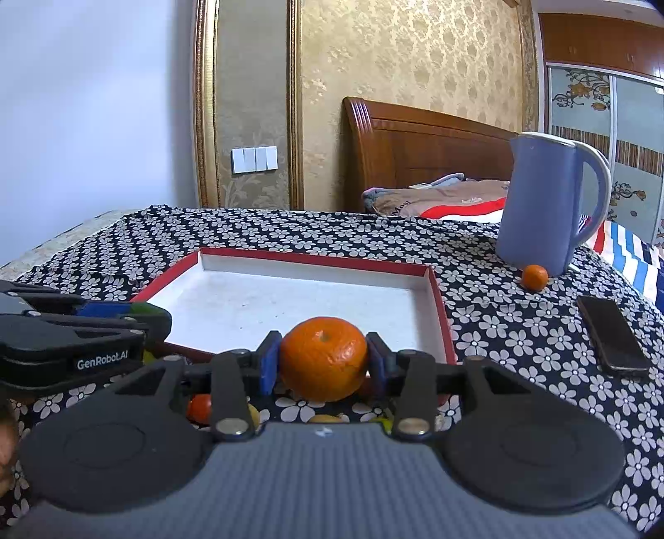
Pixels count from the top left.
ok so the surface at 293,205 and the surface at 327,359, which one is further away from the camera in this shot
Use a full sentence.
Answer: Between the surface at 327,359 and the surface at 293,205, the one that lies farther from the camera is the surface at 293,205.
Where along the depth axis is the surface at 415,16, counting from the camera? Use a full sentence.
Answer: From the viewpoint of this photo, the surface at 415,16 is 123.4 cm away.
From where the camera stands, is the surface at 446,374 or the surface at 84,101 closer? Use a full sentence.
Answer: When the surface at 446,374 and the surface at 84,101 are compared by distance to the camera, the closer is the surface at 446,374.
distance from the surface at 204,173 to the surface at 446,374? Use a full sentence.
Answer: Between the surface at 204,173 and the surface at 446,374, the distance is 106.8 cm.
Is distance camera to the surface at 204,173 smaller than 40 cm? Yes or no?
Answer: No
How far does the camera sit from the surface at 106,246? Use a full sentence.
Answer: Looking through the camera, the surface at 106,246 is about 54.5 cm away.
